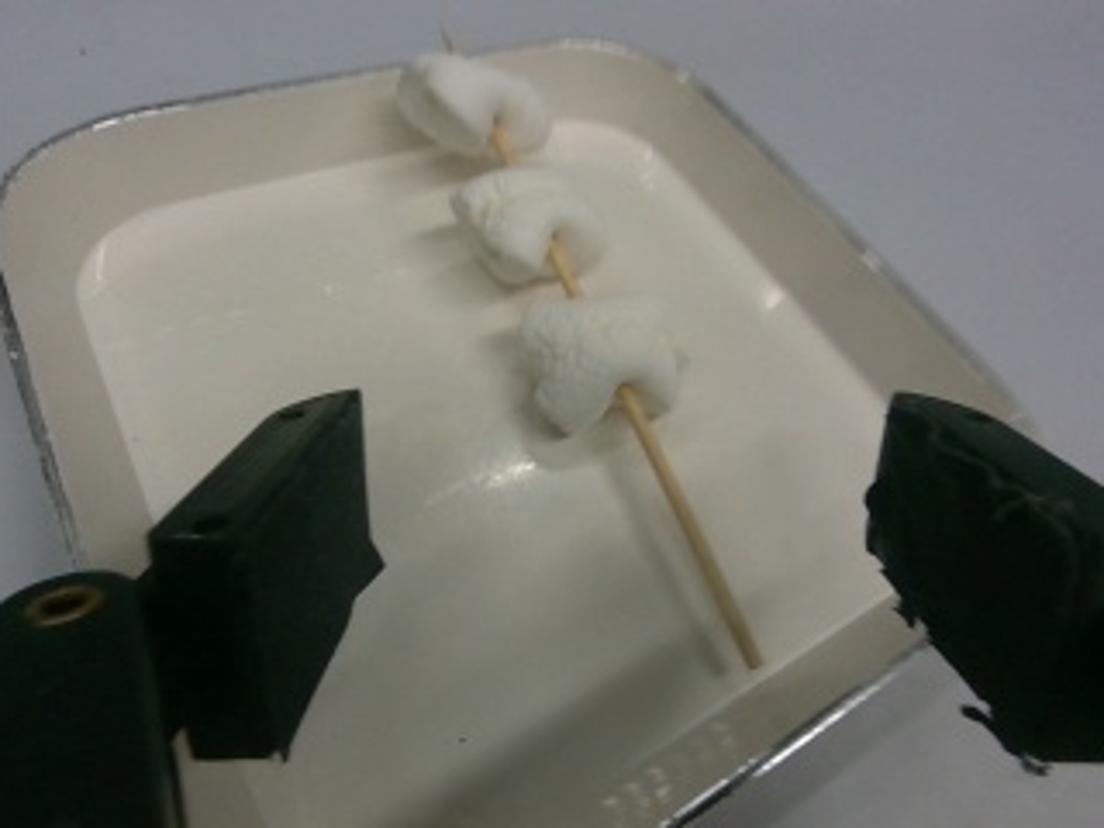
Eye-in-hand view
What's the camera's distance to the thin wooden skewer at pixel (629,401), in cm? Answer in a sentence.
In this image, the depth of the thin wooden skewer at pixel (629,401) is roughly 13.5 centimeters.

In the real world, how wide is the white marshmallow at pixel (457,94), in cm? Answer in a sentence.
Edge to edge, the white marshmallow at pixel (457,94) spans 1.8 centimeters.

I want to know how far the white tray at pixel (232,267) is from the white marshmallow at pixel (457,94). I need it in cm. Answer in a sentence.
The 3D distance between the white tray at pixel (232,267) and the white marshmallow at pixel (457,94) comes to 5.8 centimeters.

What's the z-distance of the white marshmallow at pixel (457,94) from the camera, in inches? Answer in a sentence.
The white marshmallow at pixel (457,94) lies at roughly 6.1 inches from the camera.

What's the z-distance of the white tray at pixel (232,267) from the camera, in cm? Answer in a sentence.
Measured from the camera, the white tray at pixel (232,267) is 14.7 centimeters away.

